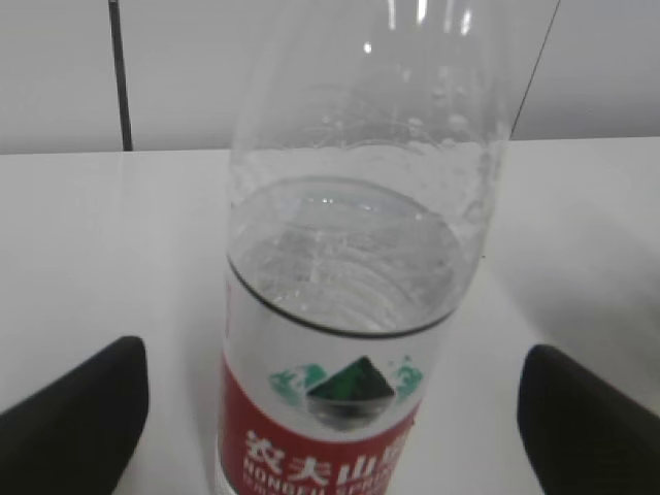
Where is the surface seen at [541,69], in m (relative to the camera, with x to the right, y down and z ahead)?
(0.192, -0.150, 0.469)

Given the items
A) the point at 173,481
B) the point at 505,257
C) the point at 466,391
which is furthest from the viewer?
the point at 505,257

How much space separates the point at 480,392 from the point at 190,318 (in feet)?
0.422

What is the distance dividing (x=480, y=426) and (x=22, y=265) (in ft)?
0.655

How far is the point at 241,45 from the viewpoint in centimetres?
36.1

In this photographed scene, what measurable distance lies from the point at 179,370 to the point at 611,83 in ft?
1.655

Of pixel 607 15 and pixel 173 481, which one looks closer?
pixel 173 481

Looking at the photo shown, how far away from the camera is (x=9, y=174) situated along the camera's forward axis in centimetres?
26.1

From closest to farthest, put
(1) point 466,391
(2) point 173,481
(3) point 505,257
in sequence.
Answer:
(2) point 173,481, (1) point 466,391, (3) point 505,257

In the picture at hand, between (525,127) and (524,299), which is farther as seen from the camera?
(525,127)

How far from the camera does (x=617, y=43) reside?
1.583ft

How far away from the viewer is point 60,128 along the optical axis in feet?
1.140

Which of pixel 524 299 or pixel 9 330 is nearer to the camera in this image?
pixel 9 330

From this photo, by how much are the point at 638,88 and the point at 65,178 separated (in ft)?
1.767

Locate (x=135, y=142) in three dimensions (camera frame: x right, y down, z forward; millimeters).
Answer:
(-145, -66, 375)

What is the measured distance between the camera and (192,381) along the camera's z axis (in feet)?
0.615

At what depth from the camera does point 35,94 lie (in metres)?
0.331

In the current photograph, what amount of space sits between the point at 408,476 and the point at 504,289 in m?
0.143

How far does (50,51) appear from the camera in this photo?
1.056ft

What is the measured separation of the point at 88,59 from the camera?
0.331 metres

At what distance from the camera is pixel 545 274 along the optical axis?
0.312m

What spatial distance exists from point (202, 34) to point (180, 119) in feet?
0.206

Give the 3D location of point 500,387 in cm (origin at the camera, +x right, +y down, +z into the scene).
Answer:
(7.5, 6.9, 22.8)
